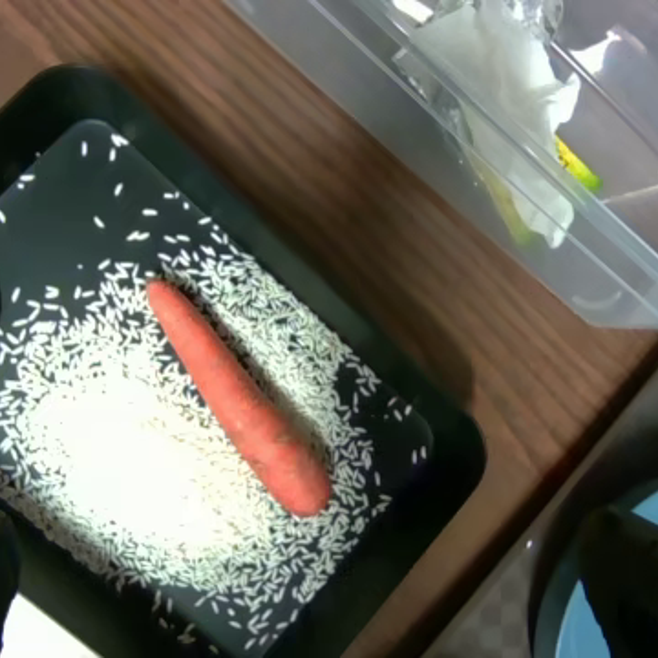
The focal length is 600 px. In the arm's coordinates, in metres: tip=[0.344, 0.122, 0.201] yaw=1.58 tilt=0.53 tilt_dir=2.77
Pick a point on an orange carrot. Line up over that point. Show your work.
Orange carrot: at (269, 441)
Where the gripper would land: (212, 415)
Offset right in the picture: about 0.026 m
Offset up in the picture: about -0.011 m
Picture right, in the arm's axes = (cos(yaw), sin(yaw)) = (cos(1.58), sin(1.58)) = (-0.009, 1.000)
Picture up, in the arm's axes = (-sin(yaw), cos(yaw)) = (-1.000, -0.009)
Move = offset right * picture right + offset up * picture up = 0.026 * (-0.009, 1.000) + (-0.011) * (-1.000, -0.009) = (0.011, 0.026) m
Target = tip + move = (0.344, 0.122) + (0.011, 0.026) = (0.355, 0.148) m
Distance to move = sqrt(0.011^2 + 0.026^2) = 0.028 m
Lined up to begin with (within 0.02 m)? 0.028 >= 0.02, so no
